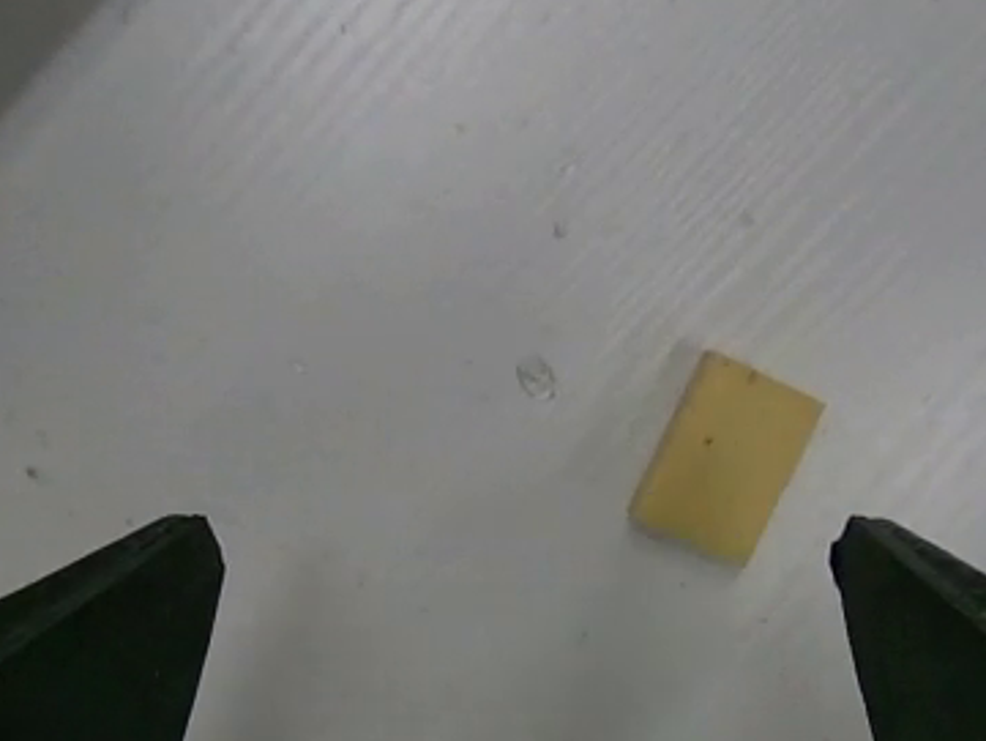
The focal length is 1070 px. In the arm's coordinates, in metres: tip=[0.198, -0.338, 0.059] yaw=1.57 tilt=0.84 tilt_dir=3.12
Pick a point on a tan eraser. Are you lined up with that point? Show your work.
Tan eraser: at (738, 433)
Where the gripper would land if lowered vertically: (528, 500)
Offset right in the image ≈ 0.036 m
Offset up in the image ≈ 0.013 m
Image right, in the arm's axes = (cos(yaw), sin(yaw)) = (cos(1.57), sin(1.57)) = (0.001, 1.000)
Image up, in the arm's axes = (-sin(yaw), cos(yaw)) = (-1.000, 0.001)
Move = offset right · image right + offset up · image up = 0.036 · (0.001, 1.000) + 0.013 · (-1.000, 0.001) = (-0.013, 0.036) m
Target = tip + move = (0.198, -0.338) + (-0.013, 0.036) = (0.185, -0.302) m
Distance to move = √((-0.013)² + 0.036²) = 0.038 m
Lined up (within 0.02 m)? 0.038 ≥ 0.02, so no
